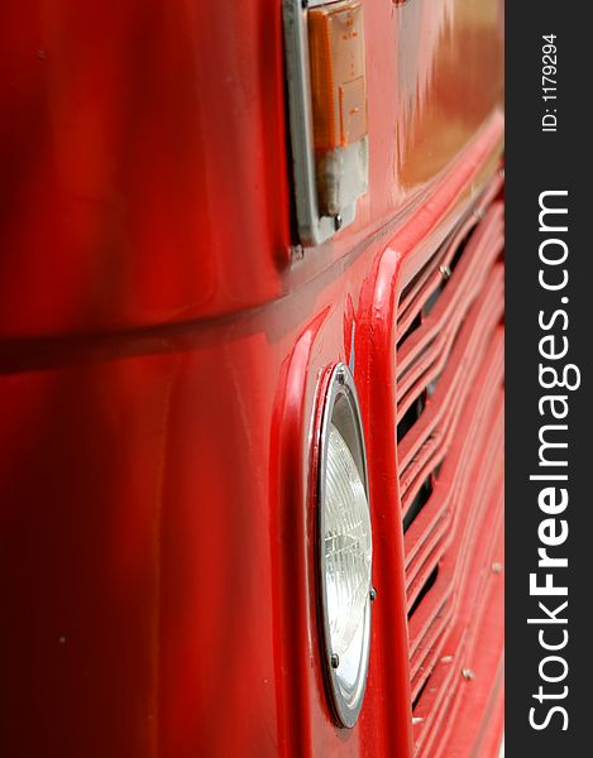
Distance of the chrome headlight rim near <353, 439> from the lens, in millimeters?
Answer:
about 1067 mm
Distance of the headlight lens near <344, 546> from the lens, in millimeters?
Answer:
about 1027 mm
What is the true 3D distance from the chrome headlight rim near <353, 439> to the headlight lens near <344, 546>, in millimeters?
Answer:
about 67 mm
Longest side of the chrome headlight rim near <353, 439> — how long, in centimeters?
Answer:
about 18.6 cm
